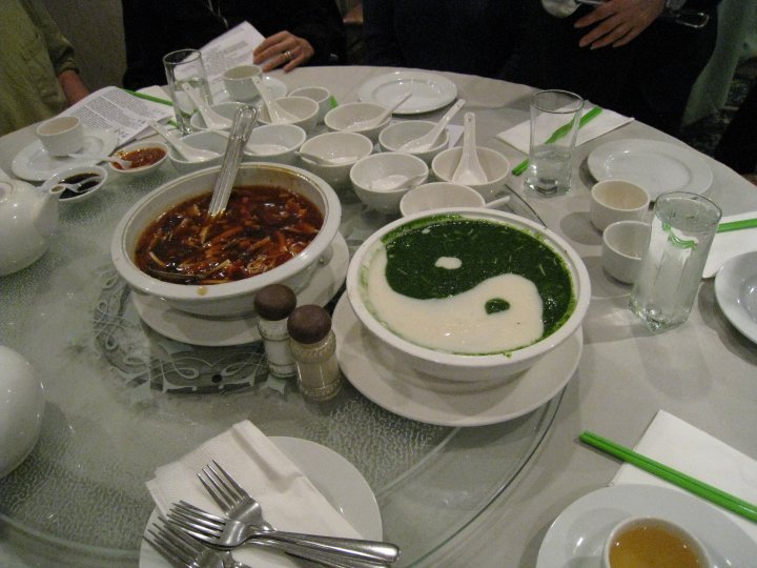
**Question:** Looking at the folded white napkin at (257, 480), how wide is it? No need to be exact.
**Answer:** around 10 centimeters

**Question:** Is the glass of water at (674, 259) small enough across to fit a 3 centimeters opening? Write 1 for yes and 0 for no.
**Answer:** 0

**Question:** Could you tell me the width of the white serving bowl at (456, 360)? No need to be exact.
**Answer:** around 21 centimeters

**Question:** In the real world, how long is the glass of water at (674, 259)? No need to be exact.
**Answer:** around 15 centimeters

